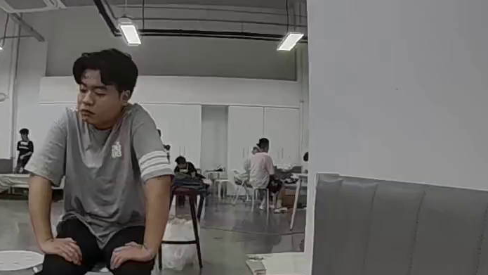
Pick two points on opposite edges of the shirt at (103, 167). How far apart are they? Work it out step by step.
Real size ≈ 51.2 cm
Endpoints: (66, 216), (146, 112)
Size in the image = sqrt((146 - 66)^2 + (216 - 112)^2) = 131 px
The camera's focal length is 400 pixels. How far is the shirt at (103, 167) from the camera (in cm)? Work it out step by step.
Depth = focal length * real size / size in the image = 400 * 51.2 / 131 = 156.3 cm
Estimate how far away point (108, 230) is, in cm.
148.9
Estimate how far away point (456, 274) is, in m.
0.46
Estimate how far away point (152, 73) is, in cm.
820.4
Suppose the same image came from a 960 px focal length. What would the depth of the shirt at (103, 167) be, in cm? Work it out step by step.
Depth = focal length * real size / size in the image = 960 * 51.2 / 131 = 375.2 cm
